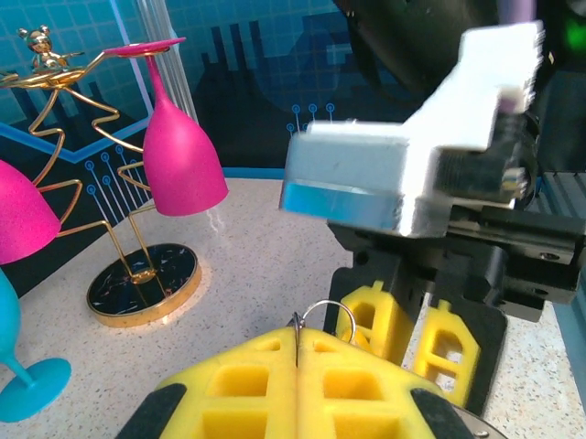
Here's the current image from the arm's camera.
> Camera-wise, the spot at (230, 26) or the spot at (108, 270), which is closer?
The spot at (108, 270)
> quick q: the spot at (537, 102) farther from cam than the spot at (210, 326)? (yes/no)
No
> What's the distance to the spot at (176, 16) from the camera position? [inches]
About 28.2 inches
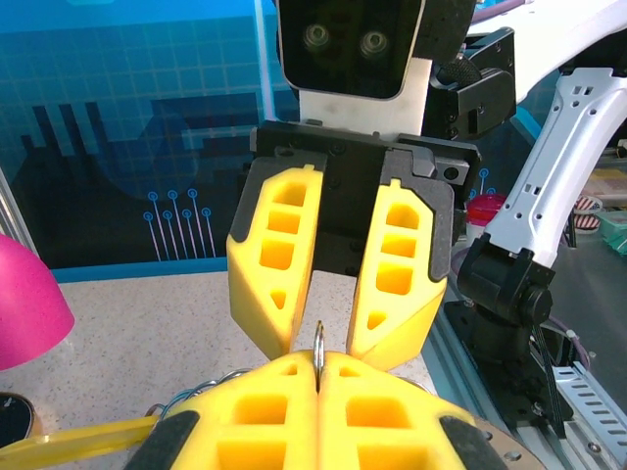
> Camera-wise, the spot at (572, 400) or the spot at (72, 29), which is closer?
The spot at (572, 400)
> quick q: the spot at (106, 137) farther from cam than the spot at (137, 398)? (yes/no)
Yes
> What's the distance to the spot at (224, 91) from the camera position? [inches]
About 24.4 inches
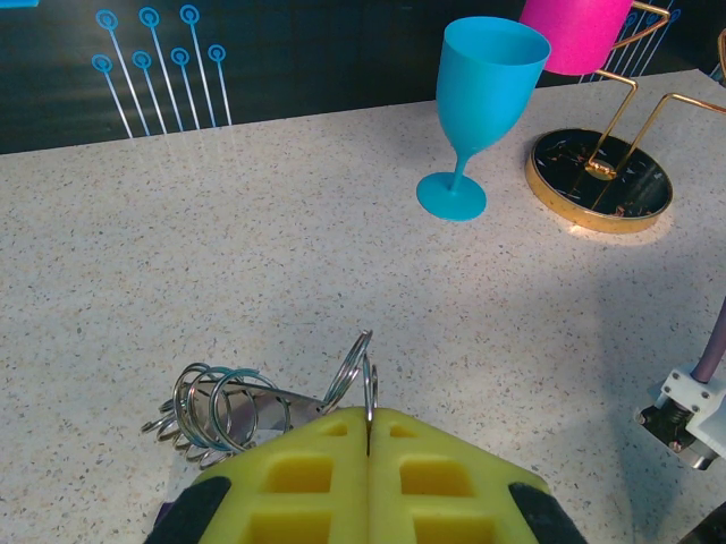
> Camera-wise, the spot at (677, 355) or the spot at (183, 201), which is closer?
The spot at (677, 355)
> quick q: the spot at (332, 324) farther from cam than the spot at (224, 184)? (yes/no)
No
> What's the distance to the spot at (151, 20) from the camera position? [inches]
About 16.5 inches
